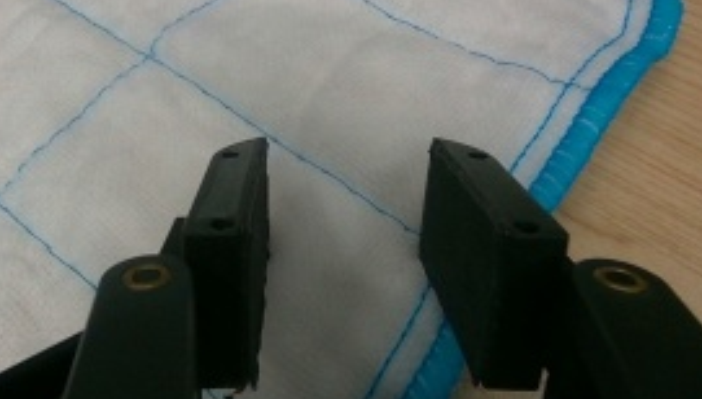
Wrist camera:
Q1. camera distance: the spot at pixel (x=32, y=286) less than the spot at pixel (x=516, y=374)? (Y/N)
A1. N.

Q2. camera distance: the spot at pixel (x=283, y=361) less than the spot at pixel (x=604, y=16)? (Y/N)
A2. Y.

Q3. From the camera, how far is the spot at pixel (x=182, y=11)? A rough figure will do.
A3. Approx. 135 millimeters.

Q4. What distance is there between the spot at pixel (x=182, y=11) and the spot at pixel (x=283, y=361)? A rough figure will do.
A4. Approx. 88 millimeters.

